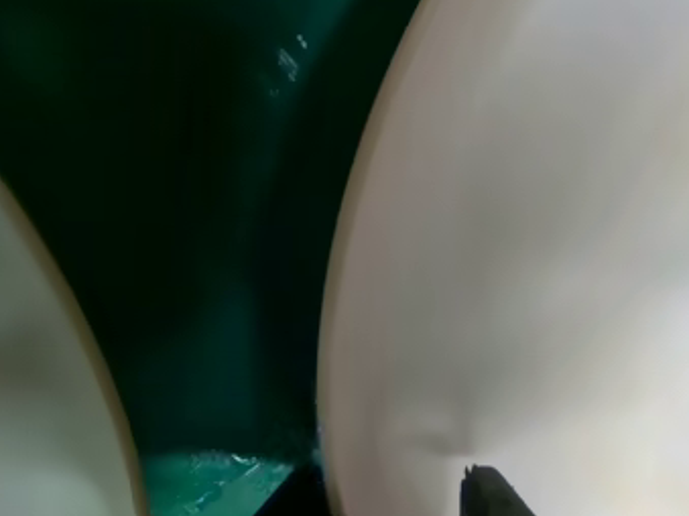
Q: What's the spatial distance between the surface at <381, 486> and the surface at <226, 23>?
A: It's about 66 mm.
Q: How much distance separates the camera from the surface at <41, 340>?
A: Depth: 88 mm.
Q: I need the actual distance from the surface at <224, 425> to the surface at <301, 90>, not the on-screen one.
A: Close to 49 mm.
Q: Find the distance between the surface at <600, 374> and the camera.
A: That's 100 mm.
Q: Let me know the depth of the surface at <226, 23>.
A: It's 81 mm away.
Q: Distance of the surface at <301, 90> from the lens?
A: It's about 83 mm away.
Q: From this vantage point, how far off is the surface at <224, 425>?
A: Approximately 98 mm.
Q: Quick one: depth of the surface at <381, 486>?
A: It's about 96 mm away.
